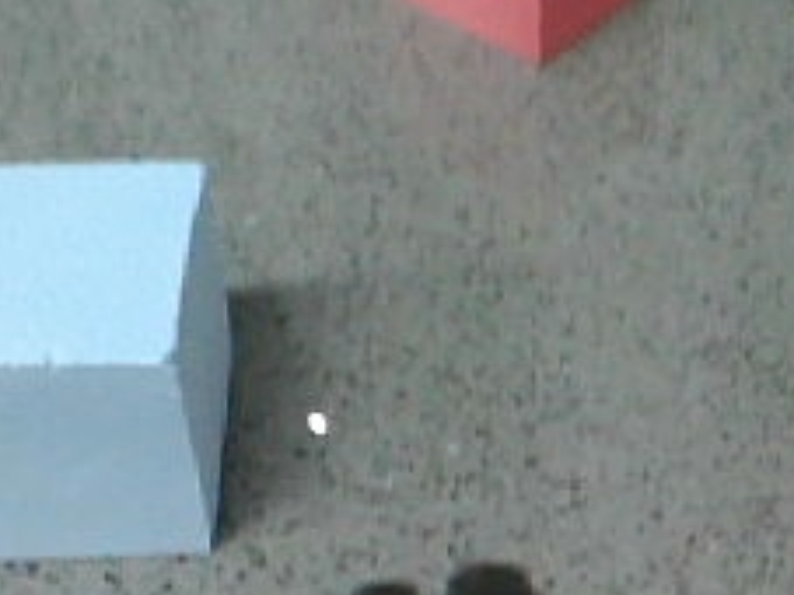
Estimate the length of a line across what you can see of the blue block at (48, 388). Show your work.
Real span ~ 8.1 cm
Opposite edges: (45, 167), (52, 556)
Span in the image = sqrt((52 - 45)**2 + (556 - 167)**2) = 389 px
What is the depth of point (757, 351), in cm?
40.1
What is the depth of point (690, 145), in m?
0.46
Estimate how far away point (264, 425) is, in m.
0.39
